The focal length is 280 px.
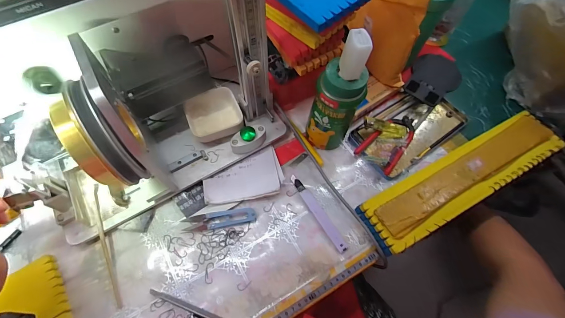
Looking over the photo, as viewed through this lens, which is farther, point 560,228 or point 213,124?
point 560,228

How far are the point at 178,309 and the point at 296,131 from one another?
0.990 ft

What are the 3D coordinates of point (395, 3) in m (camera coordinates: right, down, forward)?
(0.157, -0.215, 0.385)

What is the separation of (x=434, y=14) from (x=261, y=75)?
299mm

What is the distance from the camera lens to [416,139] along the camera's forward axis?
0.47 m

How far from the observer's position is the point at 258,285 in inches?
14.53

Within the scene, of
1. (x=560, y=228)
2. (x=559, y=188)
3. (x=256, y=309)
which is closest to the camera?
(x=256, y=309)

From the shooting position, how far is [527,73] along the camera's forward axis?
0.47m

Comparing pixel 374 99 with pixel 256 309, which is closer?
pixel 256 309

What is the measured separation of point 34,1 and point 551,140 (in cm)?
67.3

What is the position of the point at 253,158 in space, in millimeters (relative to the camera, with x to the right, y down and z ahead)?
(-47, 0, 444)

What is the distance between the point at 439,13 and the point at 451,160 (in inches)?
9.14

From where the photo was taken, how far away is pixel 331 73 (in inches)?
13.44

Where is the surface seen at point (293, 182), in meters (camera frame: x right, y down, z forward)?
(0.018, 0.037, 0.432)

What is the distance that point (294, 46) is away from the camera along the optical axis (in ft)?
1.18

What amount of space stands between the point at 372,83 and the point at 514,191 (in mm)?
823

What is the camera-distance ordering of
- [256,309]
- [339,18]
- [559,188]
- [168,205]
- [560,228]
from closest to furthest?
[339,18] → [256,309] → [168,205] → [559,188] → [560,228]

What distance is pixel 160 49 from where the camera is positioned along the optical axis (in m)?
0.41

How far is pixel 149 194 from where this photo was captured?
1.254ft

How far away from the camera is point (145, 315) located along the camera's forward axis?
1.160ft

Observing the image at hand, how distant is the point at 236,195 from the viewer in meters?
0.41

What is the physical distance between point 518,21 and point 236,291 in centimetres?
61.7

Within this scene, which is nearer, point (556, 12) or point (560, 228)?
point (556, 12)
